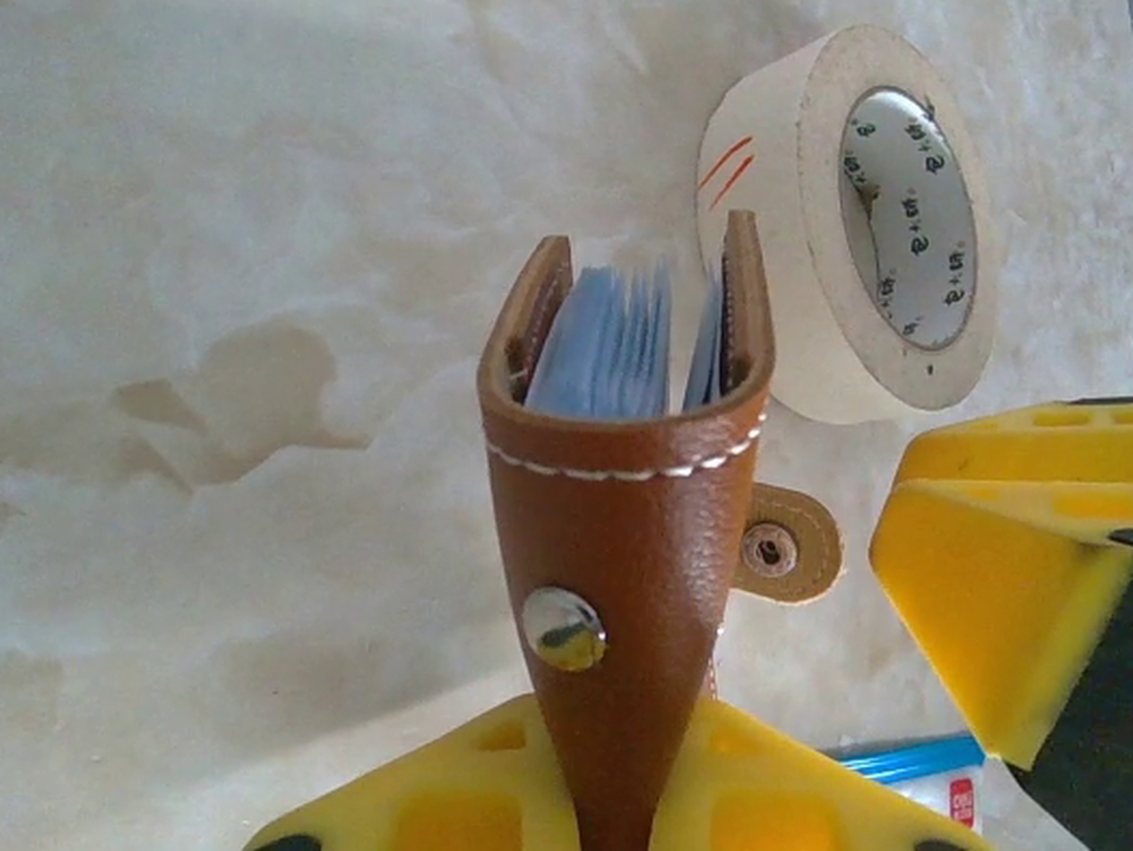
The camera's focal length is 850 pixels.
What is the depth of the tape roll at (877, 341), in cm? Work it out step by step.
True size: about 11.2 cm
Opposite edges: (772, 65), (943, 406)
Size in pixels = sqrt((943 - 772)^2 + (406 - 65)^2) = 381 px
Depth = focal length * true size / size in pixels = 850 * 11.2 / 381 = 25.0 cm
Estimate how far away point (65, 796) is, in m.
0.133
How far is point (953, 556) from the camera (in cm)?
11.6
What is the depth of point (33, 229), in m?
0.137
